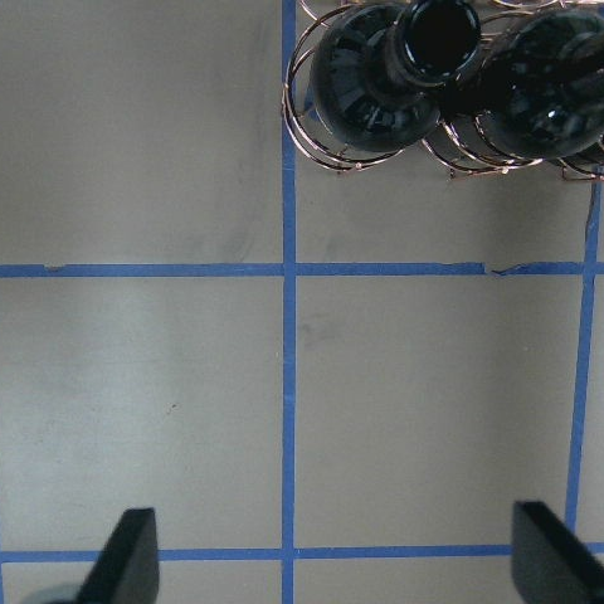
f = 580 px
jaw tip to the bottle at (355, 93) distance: 19 cm
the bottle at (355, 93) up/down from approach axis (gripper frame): up 15 cm
